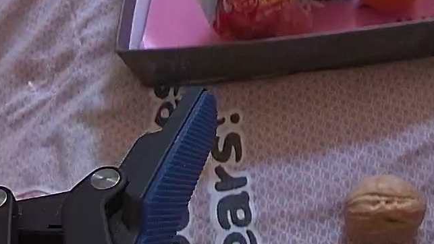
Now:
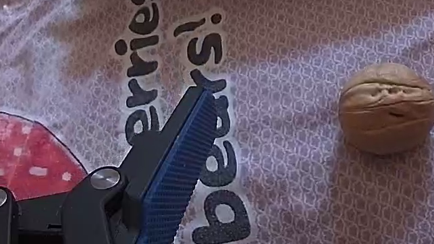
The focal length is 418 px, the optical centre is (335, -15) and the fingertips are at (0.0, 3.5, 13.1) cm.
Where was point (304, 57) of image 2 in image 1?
[313, 160]
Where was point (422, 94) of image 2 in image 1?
[413, 204]
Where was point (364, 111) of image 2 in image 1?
[365, 217]
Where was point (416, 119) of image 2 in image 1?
[407, 223]
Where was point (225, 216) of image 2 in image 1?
out of view
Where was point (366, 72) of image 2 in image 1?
[368, 184]
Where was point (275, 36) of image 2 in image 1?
[288, 138]
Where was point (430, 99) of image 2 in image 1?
[419, 207]
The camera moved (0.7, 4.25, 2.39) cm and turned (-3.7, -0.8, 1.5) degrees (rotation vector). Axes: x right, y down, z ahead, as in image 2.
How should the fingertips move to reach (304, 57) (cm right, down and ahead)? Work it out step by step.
Same point in image 1: (313, 160)
Lens distortion: too large to triangulate
Estimated depth: about 17.1 cm
Right of the camera = (x - centre x) * depth / focal length = (304 - 335) * 17.1 / 418 = -1.3 cm
Down from the camera = (y - centre y) * depth / focal length = (57 - (-15)) * 17.1 / 418 = 2.9 cm
From the fingertips = (right, down, depth) - fingertips = (-1.3, 2.9, 17.1) - (0.0, 3.5, 13.1) = (-1.3, -0.6, 4.0) cm
Is that point where the fingertips would close? no
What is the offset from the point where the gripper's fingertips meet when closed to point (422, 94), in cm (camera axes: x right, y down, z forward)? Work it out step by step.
Same point in image 1: (413, 204)
Lens distortion: too large to triangulate
Estimated depth: about 13.5 cm
Right of the camera: about 2.9 cm
Down from the camera: about 3.7 cm
From the fingertips = (right, down, depth) - fingertips = (2.9, 3.7, 13.5) - (0.0, 3.5, 13.1) = (2.9, 0.2, 0.4) cm
Is that point where the fingertips would close? maybe
